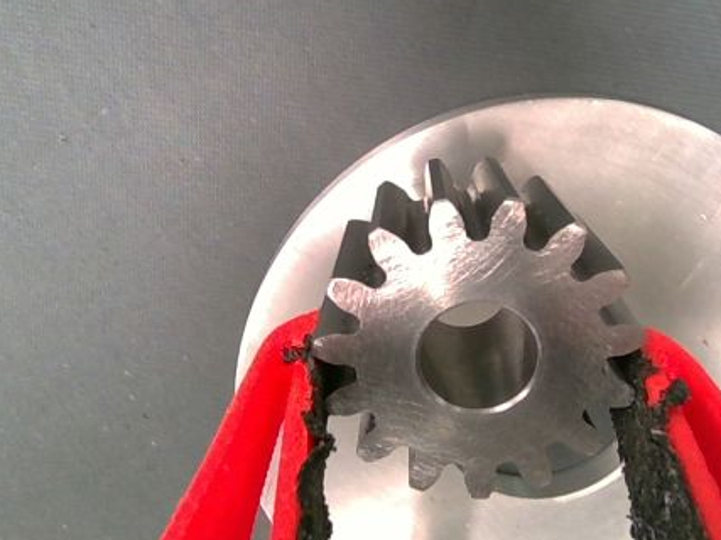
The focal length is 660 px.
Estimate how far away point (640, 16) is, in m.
0.13
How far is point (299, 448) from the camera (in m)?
0.07
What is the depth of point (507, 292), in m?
0.08
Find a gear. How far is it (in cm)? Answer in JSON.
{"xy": [502, 385], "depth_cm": 8.6}
